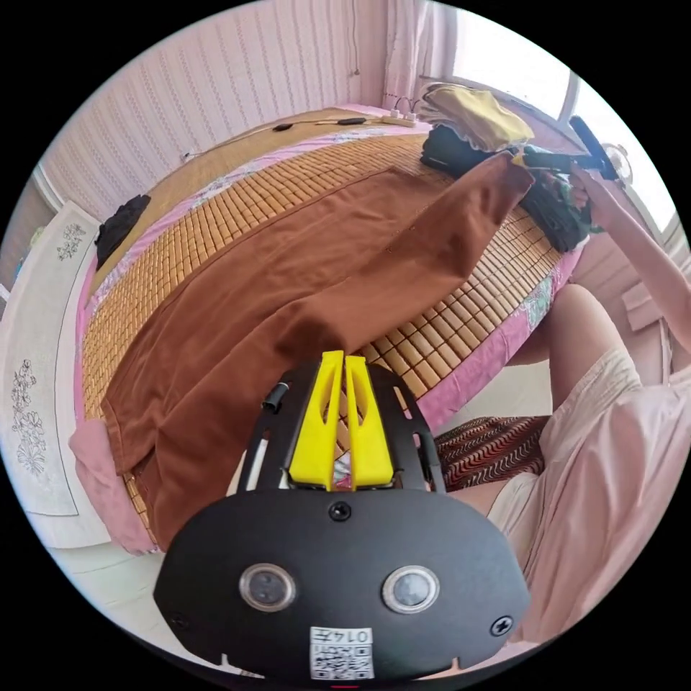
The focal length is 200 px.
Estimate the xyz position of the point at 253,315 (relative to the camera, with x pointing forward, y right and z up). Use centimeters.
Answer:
(34.1, -17.2, 6.6)

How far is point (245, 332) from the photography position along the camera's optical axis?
0.326 meters

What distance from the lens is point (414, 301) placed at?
1.027 ft

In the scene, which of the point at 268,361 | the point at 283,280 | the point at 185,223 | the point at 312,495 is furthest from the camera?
the point at 185,223

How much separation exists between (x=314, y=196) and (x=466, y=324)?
49.6 centimetres

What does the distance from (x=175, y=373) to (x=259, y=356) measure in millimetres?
196

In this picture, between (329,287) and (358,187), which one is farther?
(358,187)

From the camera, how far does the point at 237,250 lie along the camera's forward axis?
1.323ft

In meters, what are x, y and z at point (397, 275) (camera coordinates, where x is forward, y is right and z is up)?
(0.336, 0.087, 0.135)

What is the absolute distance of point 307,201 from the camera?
1.458 ft

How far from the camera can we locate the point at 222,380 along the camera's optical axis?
262mm

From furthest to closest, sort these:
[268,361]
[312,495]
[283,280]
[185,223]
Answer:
[185,223] > [283,280] > [268,361] > [312,495]

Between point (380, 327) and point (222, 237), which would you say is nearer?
point (380, 327)

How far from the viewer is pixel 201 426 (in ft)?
0.824

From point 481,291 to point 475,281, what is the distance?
0.026m

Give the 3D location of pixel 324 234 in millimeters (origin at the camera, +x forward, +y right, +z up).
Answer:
(402, -53, 260)

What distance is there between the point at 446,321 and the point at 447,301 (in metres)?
0.040

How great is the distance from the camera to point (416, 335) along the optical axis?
0.320 m

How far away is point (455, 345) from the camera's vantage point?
1.022 feet

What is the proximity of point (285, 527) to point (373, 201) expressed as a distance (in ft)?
1.922

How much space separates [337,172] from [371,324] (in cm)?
56.3

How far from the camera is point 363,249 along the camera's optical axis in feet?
1.247

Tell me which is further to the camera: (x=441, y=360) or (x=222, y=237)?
(x=222, y=237)
